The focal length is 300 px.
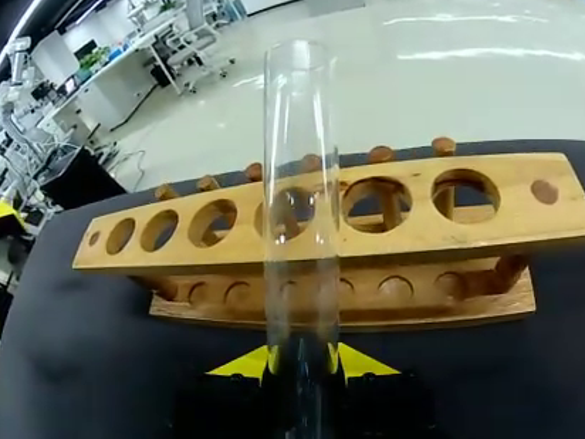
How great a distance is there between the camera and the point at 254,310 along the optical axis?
16.5 cm

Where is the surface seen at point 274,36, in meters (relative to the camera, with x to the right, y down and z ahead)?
(-0.228, -2.057, 2.914)

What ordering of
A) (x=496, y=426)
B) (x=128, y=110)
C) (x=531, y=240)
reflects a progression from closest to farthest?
(x=531, y=240), (x=496, y=426), (x=128, y=110)

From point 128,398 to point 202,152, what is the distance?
6.124 feet

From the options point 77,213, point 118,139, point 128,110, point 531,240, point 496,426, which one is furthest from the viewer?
point 128,110

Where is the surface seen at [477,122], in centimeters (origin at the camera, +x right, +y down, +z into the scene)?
(93.9, -51.7, 127.7)

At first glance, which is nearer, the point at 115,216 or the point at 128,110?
the point at 115,216

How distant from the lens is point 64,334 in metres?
0.231

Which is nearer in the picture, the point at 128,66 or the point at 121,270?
the point at 121,270

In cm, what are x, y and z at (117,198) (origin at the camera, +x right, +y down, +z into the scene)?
(-22.5, -3.0, 33.8)

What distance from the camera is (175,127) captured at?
2.313m

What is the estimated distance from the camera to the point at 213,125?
2055 millimetres

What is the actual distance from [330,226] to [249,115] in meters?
2.031

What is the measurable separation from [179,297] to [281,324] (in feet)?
0.420

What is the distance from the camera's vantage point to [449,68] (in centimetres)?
161.5

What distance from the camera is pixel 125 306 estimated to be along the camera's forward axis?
21.9 cm

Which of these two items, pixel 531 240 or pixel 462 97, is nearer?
pixel 531 240

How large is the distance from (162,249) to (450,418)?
150mm

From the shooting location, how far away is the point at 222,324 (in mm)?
173

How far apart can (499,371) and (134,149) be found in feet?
9.356

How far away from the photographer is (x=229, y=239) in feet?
0.338

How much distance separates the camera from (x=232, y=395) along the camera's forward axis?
6.8 cm

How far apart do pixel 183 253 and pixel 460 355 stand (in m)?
0.134
